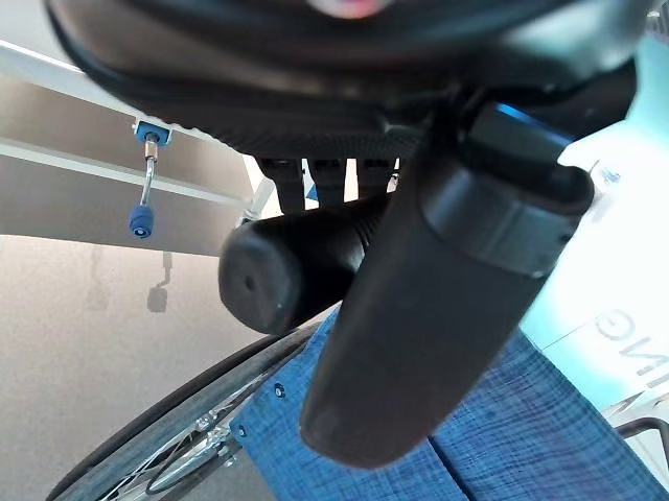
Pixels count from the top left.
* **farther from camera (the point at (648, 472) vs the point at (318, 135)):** The point at (648, 472)
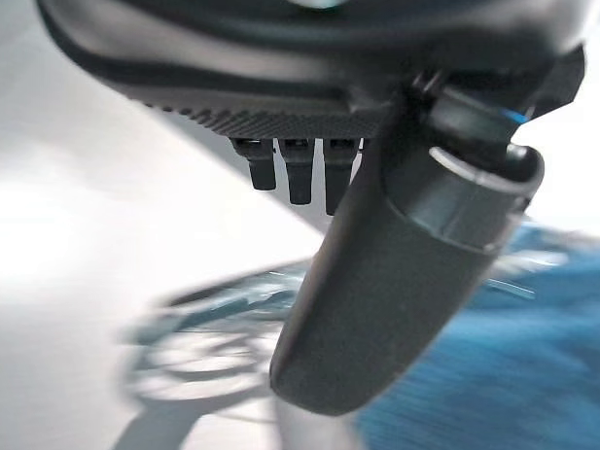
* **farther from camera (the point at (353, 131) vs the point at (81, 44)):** The point at (353, 131)
